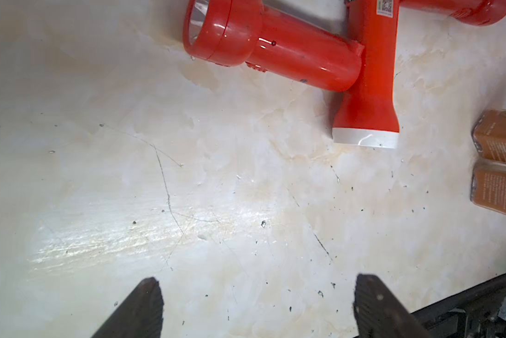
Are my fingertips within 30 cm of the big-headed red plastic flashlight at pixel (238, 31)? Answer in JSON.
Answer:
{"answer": true}
